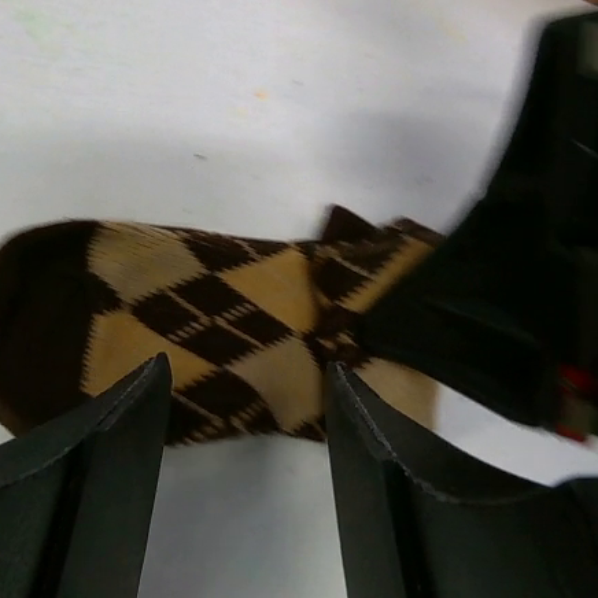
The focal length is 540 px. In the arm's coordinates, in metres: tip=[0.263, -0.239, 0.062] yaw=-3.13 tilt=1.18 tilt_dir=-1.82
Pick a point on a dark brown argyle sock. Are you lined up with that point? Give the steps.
Dark brown argyle sock: pixel (73, 303)
Spot straight below the gripper: (181, 383)
Error right in the image ≈ -0.038 m
Error up in the image ≈ 0.024 m
Image right, in the arm's axes = (cos(yaw), sin(yaw)) = (cos(-3.13), sin(-3.13)) = (-1.000, -0.012)
Image up, in the arm's axes = (-sin(yaw), cos(yaw)) = (0.012, -1.000)
Move = error right * image right + error up * image up = -0.038 * (-1.000, -0.012) + 0.024 * (0.012, -1.000) = (0.038, -0.024) m
New position = tip + move = (0.263, -0.239) + (0.038, -0.024) = (0.301, -0.263) m
Distance to move = sqrt(0.038^2 + (-0.024)^2) = 0.045 m
Lined up (within 0.02 m)? 0.045 >= 0.02, so no
